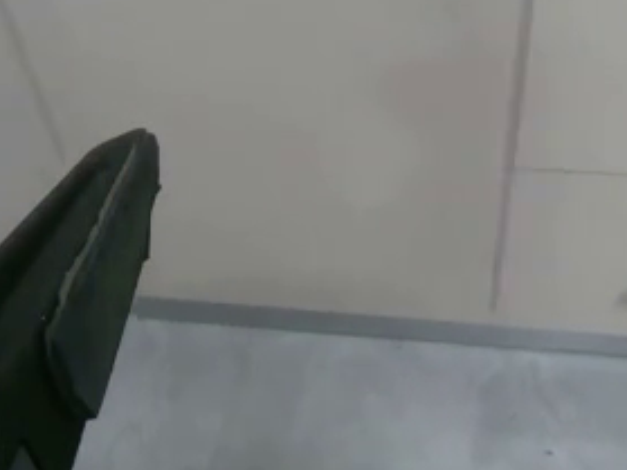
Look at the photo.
Let me know the depth of point (3, 156).
=> Approximately 72.1 cm
I need to know which is nearer the camera, point (585, 39) or point (603, 329).
=> Point (585, 39)
What's the distance from my viewpoint to point (389, 399)?
=> Approximately 84.6 cm
How far is point (551, 304) from me, looking through this camera?
=> Approximately 74.0 cm
Give the depth of point (592, 232) relative to the camera.
=> Approximately 65.9 cm
Please report the distance between the lens and point (515, 266).
=> Approximately 70.9 cm
If I drew a straight line from point (603, 329) to point (592, 232), how long would it be?
=> Approximately 14.7 cm
Checking: how far is point (551, 304) from point (585, 39)?
=> Approximately 31.1 cm
